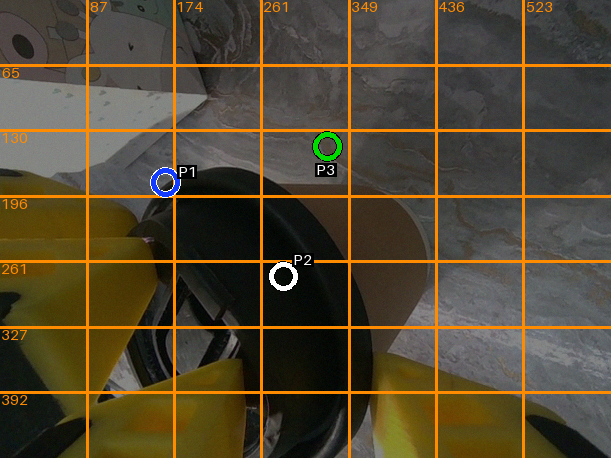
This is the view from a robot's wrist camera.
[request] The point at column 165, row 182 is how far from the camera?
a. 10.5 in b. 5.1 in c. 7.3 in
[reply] a
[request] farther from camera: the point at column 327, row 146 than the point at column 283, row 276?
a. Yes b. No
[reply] a
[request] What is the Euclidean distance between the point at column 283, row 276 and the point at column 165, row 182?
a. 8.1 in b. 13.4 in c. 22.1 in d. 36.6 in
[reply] a
